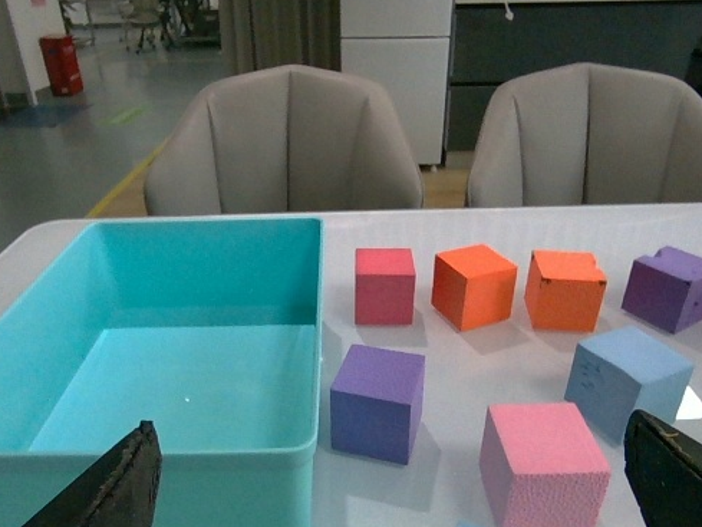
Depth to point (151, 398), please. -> 47.8cm.
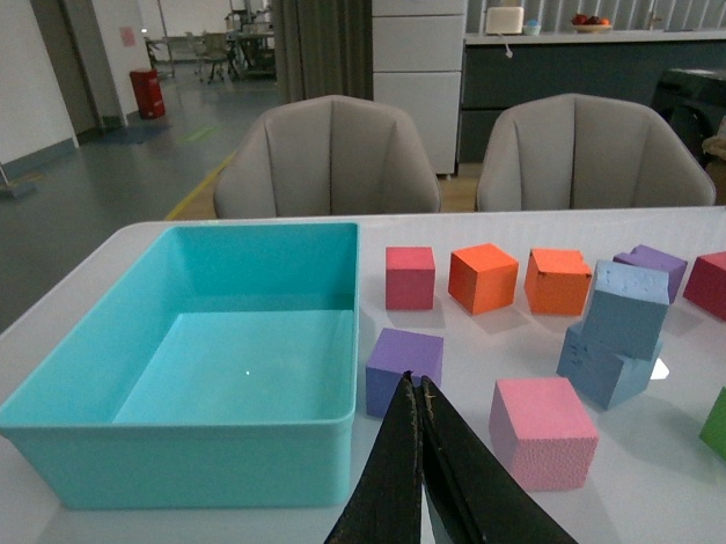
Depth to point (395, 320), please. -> 56.2cm.
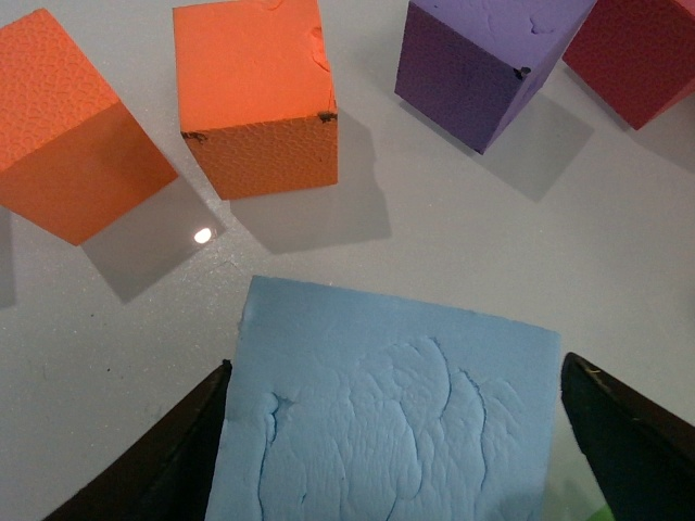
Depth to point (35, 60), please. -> 16.3cm.
